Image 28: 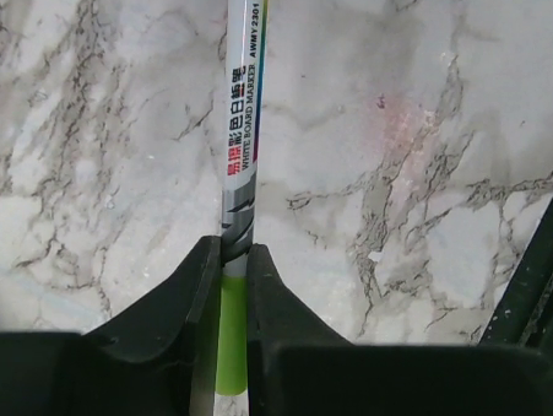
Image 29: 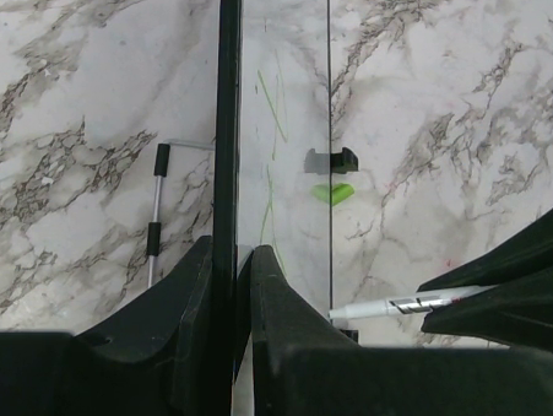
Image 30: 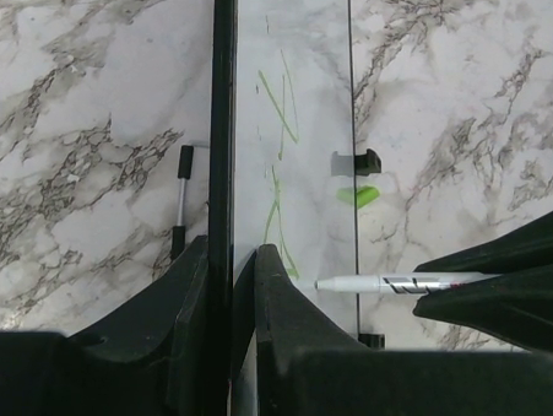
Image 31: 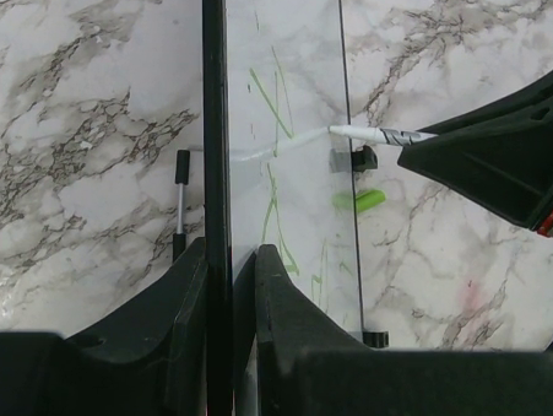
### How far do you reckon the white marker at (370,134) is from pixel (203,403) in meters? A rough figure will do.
distance from the white marker at (370,134) to pixel (203,403) is roughly 0.22 meters

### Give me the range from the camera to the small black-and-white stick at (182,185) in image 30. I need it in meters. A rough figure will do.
The distance from the camera to the small black-and-white stick at (182,185) in image 30 is 0.38 meters.

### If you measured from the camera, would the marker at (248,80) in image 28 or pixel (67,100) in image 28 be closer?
Between the marker at (248,80) in image 28 and pixel (67,100) in image 28, the one closer to the camera is the marker at (248,80) in image 28.

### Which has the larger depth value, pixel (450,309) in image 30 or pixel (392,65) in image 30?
When pixel (450,309) in image 30 and pixel (392,65) in image 30 are compared by camera distance, the farther is pixel (392,65) in image 30.

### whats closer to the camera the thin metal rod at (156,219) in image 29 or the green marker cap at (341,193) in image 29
Of the thin metal rod at (156,219) in image 29 and the green marker cap at (341,193) in image 29, the camera is closer to the thin metal rod.

